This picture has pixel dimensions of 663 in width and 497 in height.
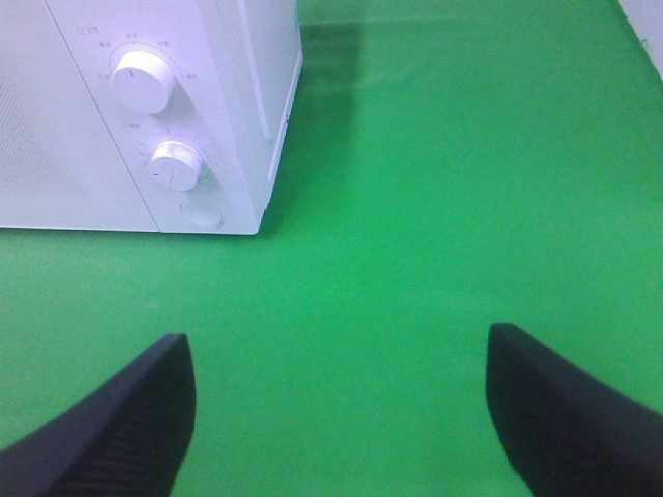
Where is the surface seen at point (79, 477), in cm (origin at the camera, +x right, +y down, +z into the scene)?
(-3.5, 3.5, 7.3)

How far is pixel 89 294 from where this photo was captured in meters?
0.442

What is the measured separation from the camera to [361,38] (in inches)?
27.20

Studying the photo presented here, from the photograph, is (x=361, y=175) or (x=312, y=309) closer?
(x=312, y=309)

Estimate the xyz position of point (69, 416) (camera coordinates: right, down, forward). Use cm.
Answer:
(-3.8, 2.7, 7.7)

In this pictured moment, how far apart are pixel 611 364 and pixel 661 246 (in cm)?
13.8

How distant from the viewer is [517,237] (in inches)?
18.66

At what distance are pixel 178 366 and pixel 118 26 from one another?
10.52 inches

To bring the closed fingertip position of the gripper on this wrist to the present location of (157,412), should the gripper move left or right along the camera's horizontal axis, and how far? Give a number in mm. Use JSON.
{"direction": "left", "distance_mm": 36}

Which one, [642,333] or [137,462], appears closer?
[137,462]

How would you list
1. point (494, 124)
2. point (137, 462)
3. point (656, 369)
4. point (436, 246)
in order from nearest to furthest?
point (137, 462) < point (656, 369) < point (436, 246) < point (494, 124)

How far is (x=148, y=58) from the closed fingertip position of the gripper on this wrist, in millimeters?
266

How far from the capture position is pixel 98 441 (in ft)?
0.264

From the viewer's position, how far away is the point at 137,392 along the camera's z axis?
0.096 meters

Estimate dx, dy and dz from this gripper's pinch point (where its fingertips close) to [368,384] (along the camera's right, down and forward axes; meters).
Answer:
(0.027, 0.085, 0.267)

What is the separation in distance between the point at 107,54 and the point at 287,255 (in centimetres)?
21.5

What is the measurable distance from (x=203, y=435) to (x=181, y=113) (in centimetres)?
22.6

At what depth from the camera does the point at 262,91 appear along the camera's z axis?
440 mm

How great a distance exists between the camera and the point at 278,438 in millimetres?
364

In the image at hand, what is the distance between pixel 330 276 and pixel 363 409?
11.7 centimetres

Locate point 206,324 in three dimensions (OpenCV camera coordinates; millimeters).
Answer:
(-102, 78, 422)

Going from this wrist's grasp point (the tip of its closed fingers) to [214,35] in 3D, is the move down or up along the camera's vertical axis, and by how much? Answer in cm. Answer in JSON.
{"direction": "up", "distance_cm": 15.1}

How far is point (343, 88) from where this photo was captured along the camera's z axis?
2.041ft

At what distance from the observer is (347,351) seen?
40.5 cm

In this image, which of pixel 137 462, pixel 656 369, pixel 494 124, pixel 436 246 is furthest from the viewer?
pixel 494 124

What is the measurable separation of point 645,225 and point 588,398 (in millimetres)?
462

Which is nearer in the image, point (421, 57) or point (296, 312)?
point (296, 312)
